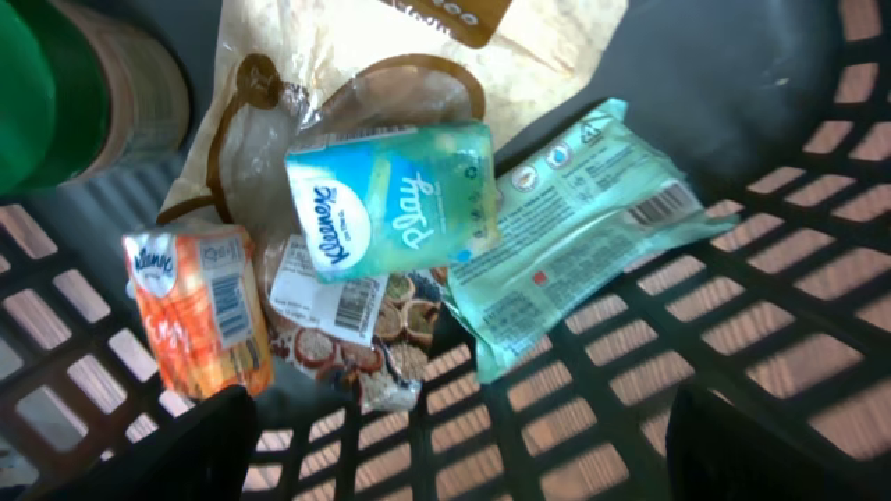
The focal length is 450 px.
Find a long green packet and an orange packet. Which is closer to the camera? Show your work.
Long green packet: pixel (602, 208), depth ≈ 19.7 cm
Orange packet: pixel (190, 270), depth ≈ 17.4 cm
Compare the depths: 17.4 < 19.7
Closer: orange packet
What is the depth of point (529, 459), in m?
0.15
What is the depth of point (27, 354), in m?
0.18
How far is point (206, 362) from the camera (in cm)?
18.3
